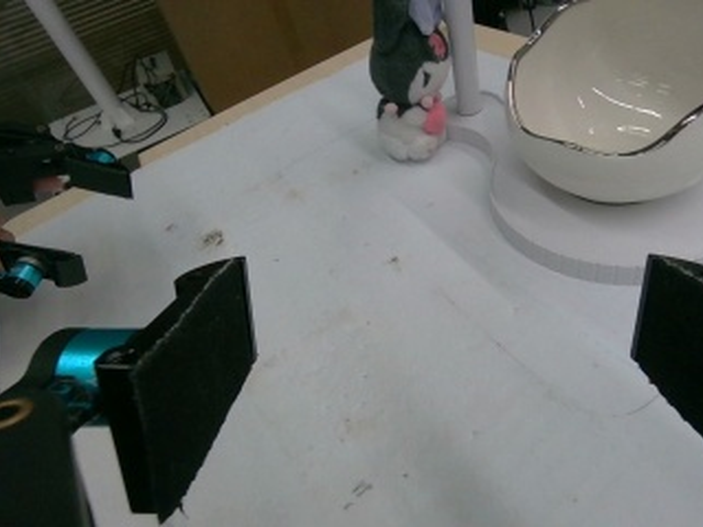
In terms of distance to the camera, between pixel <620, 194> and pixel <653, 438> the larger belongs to pixel <620, 194>.
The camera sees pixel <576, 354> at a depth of 23.1 centimeters.
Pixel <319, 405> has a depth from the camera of 25.6 centimeters.
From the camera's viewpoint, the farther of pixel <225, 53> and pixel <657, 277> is pixel <225, 53>.
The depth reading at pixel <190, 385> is 7.7 centimeters.
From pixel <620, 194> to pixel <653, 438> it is 12.9 centimeters.
